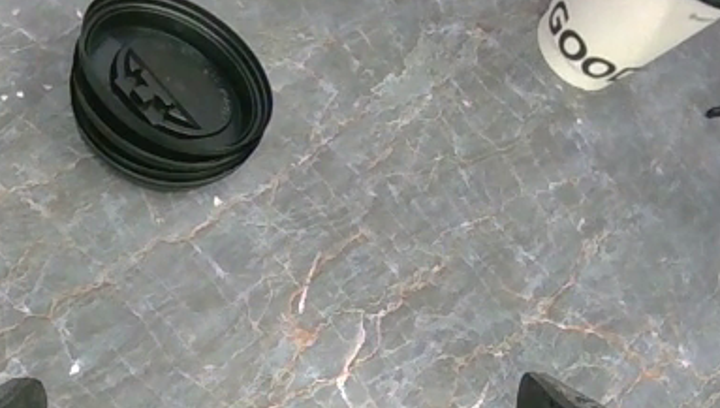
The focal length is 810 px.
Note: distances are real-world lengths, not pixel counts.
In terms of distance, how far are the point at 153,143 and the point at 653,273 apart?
30.9 cm

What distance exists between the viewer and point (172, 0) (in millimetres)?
389

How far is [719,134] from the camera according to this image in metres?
0.572

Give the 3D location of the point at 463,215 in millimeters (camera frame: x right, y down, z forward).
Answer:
(55, 7, 453)

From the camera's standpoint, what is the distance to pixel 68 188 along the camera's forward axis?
365 millimetres

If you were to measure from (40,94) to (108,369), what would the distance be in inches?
5.32

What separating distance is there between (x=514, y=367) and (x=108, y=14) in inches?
10.43

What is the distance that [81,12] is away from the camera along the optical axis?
0.405 metres

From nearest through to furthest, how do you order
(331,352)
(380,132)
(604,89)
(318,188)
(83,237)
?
1. (83,237)
2. (331,352)
3. (318,188)
4. (380,132)
5. (604,89)

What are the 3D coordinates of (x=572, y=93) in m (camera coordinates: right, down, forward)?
(0.130, -0.067, 0.528)

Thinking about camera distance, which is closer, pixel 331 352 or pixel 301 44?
pixel 331 352

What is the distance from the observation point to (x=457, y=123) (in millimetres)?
478

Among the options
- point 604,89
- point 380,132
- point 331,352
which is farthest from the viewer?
point 604,89

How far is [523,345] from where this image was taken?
435 millimetres

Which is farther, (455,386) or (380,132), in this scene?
(380,132)

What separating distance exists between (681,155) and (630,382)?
0.551 ft

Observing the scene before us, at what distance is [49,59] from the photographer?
0.387 metres

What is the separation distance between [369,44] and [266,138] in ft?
0.309

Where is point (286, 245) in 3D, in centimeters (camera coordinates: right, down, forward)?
(-3.7, 2.1, 40.0)

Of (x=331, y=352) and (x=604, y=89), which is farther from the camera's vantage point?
(x=604, y=89)

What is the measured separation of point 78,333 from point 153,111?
10.3 centimetres

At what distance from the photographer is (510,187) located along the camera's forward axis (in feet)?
1.558

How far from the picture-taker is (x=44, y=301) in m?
0.339
